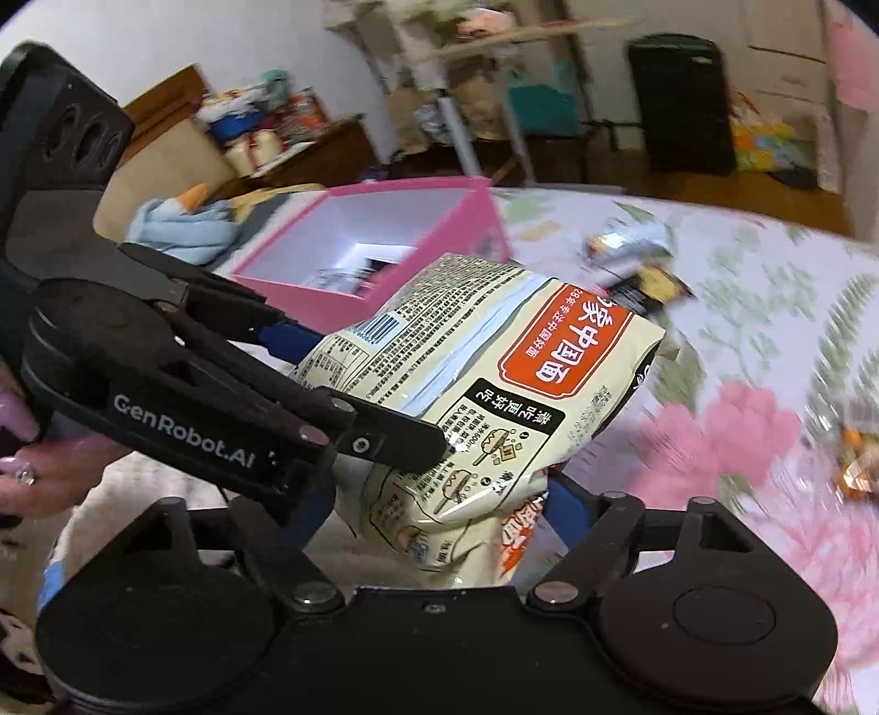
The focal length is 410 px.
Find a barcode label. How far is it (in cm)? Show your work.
Position in the image: (377, 331)
Opposite edges: (361, 339), (404, 320)
Span in pixels = sqrt((404 - 361)^2 + (339 - 320)^2) = 47 px
Physical span: about 2.0 cm
Distance from the camera = focal length * physical span / span in pixels = 410 * 2.0 / 47 = 17.4 cm
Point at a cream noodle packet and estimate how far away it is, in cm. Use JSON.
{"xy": [523, 363], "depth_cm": 14.6}
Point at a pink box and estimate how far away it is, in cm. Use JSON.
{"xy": [407, 221], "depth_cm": 51.9}
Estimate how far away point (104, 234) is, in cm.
94.4
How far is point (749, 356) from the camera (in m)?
0.26
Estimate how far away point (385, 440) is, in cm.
13.0
